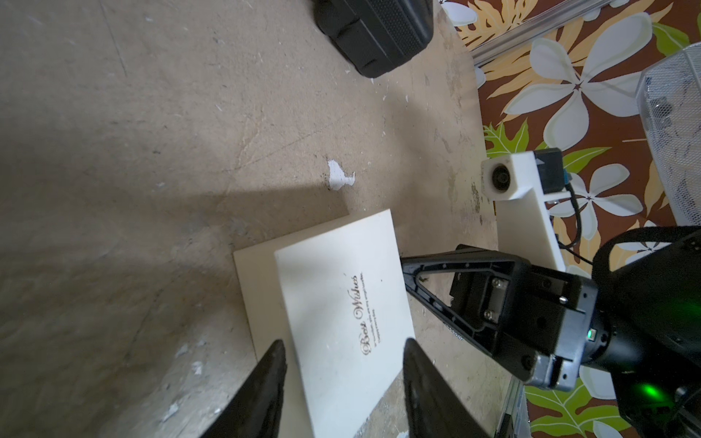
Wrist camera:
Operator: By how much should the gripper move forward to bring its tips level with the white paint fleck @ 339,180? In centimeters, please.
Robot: I'd say 11.1 centimeters.
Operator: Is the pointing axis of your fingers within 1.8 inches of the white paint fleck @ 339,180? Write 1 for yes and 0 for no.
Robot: 1
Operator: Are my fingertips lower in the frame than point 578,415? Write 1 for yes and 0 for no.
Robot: 0.
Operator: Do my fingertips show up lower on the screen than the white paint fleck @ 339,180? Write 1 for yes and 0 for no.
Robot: 1.
